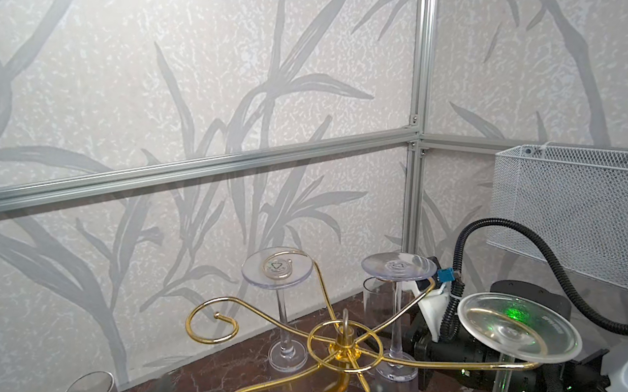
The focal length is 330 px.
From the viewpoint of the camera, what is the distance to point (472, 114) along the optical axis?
846 millimetres

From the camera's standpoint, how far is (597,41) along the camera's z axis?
655mm

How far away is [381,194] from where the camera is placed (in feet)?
3.135

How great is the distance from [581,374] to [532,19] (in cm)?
61.9

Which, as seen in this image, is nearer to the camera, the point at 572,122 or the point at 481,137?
the point at 572,122

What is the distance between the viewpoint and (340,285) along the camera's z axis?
0.933 metres

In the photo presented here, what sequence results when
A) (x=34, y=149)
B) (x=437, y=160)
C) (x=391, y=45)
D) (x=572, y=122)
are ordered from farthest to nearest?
(x=437, y=160)
(x=391, y=45)
(x=572, y=122)
(x=34, y=149)

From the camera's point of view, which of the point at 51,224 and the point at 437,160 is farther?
the point at 437,160

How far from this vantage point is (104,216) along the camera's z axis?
1.810ft

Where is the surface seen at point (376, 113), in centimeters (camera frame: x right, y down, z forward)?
(15.1, -19.3, 88.4)

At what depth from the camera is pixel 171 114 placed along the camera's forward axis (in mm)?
590

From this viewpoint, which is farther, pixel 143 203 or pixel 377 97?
pixel 377 97

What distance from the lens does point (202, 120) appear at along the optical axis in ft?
2.054

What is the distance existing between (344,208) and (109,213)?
0.558 m

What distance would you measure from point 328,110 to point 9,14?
1.948 ft

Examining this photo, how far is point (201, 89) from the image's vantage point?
614 millimetres

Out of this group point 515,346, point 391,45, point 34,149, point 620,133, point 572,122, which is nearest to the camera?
point 515,346

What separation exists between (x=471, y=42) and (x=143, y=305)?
89.6 centimetres

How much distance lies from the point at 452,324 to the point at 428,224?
585mm

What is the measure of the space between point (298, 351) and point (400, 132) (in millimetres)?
674

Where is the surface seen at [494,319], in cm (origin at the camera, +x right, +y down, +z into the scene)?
(13.2, 8.7, 26.5)

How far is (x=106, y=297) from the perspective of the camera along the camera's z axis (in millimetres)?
578

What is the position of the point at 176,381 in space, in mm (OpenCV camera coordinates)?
(-275, 347, 613)
